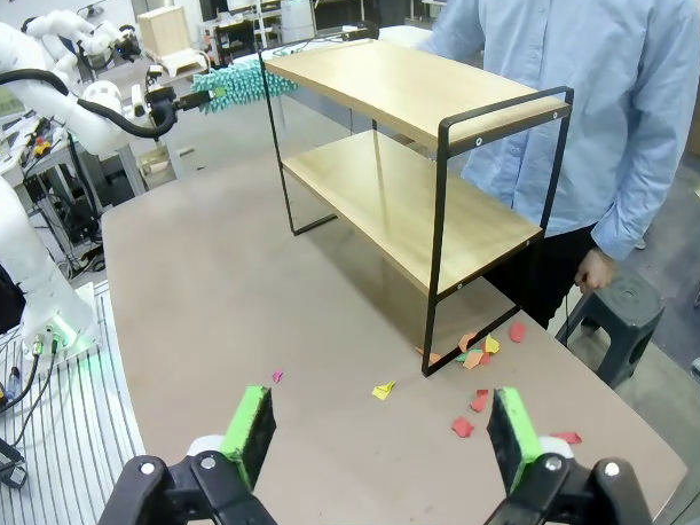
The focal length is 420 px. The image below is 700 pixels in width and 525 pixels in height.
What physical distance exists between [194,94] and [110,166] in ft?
7.538

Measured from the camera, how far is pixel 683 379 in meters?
1.261

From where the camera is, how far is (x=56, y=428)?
2.124ft

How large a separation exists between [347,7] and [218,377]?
6459 millimetres

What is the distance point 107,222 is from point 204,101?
1.284 feet

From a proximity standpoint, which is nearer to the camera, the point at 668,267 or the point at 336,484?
the point at 336,484

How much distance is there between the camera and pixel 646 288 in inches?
43.54

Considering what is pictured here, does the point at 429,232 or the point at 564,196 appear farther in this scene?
the point at 564,196

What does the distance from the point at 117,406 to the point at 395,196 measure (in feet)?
2.147

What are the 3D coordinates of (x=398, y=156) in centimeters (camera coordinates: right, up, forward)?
(8.3, 18.3, 69.4)

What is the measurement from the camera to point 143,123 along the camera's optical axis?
814 millimetres

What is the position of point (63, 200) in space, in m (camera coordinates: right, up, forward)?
(-1.892, 0.421, 2.253)

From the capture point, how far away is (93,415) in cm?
67.3

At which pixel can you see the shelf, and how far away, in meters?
(413, 89), 0.431 meters

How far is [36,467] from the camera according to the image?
0.576 metres

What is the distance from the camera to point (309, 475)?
458 millimetres

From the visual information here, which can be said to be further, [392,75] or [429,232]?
[429,232]

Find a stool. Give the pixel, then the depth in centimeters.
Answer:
(619, 319), 106.4 centimeters

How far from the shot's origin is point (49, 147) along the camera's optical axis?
174.6 centimetres
